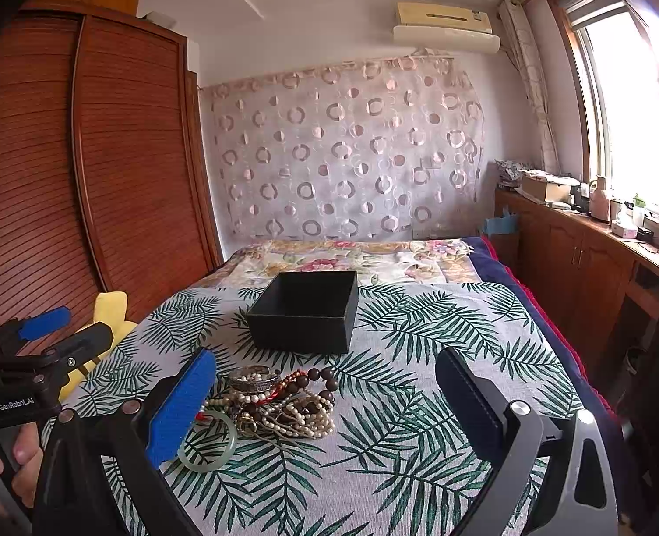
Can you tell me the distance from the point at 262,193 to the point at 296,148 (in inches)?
19.14

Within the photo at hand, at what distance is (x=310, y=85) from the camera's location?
1.795 m

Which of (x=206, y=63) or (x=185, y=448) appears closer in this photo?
(x=185, y=448)

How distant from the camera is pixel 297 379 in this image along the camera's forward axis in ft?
0.852

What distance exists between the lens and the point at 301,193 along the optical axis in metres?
2.163

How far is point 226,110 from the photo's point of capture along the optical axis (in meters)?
1.935

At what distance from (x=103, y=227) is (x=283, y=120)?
166.7cm

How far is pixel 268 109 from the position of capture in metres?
1.910

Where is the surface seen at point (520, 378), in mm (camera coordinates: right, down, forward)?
(216, 122, 227)

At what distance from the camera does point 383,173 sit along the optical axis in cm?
200.5

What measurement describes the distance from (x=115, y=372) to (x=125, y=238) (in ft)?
2.549

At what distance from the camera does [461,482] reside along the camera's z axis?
14.6cm

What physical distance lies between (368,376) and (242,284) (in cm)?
95.3

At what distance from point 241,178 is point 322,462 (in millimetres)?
2320

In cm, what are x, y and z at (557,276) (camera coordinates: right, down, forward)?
(128.3, 3.6, 111.2)

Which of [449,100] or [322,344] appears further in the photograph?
[449,100]

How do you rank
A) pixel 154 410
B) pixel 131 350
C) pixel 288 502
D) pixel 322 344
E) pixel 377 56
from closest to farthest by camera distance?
pixel 154 410, pixel 288 502, pixel 322 344, pixel 131 350, pixel 377 56

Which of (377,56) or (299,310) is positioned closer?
(299,310)

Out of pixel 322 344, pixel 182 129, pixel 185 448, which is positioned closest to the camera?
pixel 185 448

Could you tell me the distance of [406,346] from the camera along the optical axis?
0.319 metres

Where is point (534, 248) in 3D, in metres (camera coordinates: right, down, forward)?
(1.313, -0.133, 1.360)

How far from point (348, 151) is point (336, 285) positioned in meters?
1.830

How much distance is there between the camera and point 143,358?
331 millimetres
